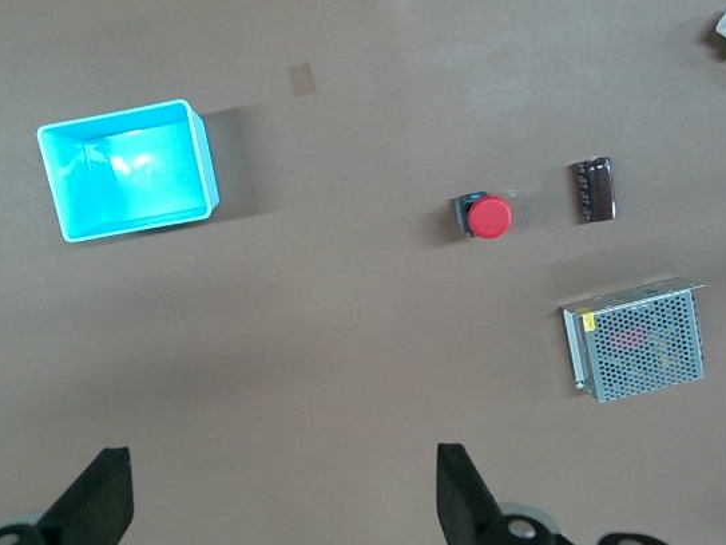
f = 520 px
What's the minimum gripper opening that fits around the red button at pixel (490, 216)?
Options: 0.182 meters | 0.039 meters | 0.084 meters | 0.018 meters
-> 0.039 meters
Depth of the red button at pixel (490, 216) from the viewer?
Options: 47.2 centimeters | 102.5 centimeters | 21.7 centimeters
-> 47.2 centimeters
